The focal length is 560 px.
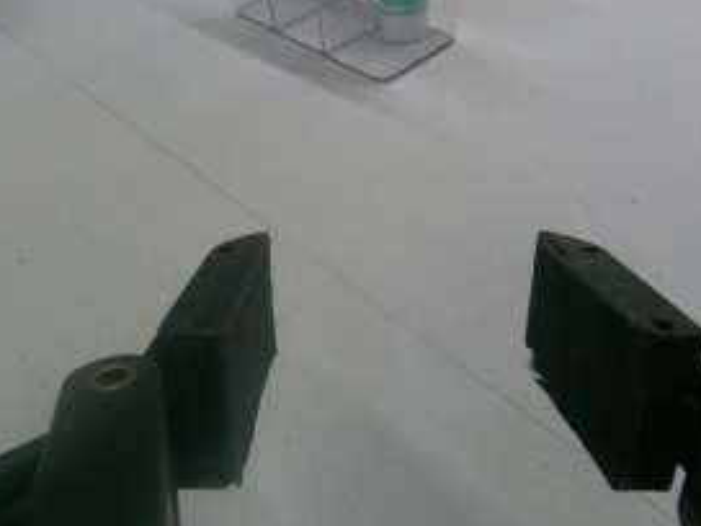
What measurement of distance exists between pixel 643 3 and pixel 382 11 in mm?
152

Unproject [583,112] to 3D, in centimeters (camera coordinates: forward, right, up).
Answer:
(24.6, 10.4, 6.7)

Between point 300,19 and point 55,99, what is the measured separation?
0.134m

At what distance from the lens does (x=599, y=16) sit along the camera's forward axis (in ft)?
0.975

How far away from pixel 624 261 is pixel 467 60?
5.46 inches

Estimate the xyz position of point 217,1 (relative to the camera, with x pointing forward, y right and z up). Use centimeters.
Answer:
(34.6, -8.3, 16.4)

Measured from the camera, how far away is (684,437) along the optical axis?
7.3 cm

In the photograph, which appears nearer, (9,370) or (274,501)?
(274,501)

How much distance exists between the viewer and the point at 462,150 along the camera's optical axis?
235 mm

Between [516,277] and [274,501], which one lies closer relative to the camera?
[274,501]

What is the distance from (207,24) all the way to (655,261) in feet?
0.892

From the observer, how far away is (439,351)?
0.578 feet

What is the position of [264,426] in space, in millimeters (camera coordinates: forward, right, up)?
(164, -25, -47)

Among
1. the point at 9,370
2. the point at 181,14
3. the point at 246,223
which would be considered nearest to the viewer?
the point at 9,370

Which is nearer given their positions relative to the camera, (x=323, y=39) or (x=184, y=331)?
(x=184, y=331)

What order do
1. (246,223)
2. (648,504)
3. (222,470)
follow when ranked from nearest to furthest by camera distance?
1. (222,470)
2. (648,504)
3. (246,223)

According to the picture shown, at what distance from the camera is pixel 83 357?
0.600 feet

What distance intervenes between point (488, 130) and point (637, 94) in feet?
0.241

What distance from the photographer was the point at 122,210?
0.228 metres

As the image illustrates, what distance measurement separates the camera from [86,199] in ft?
0.765

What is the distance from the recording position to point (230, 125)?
0.851ft

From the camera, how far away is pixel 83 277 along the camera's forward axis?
0.676 ft

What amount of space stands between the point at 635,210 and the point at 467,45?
0.433ft
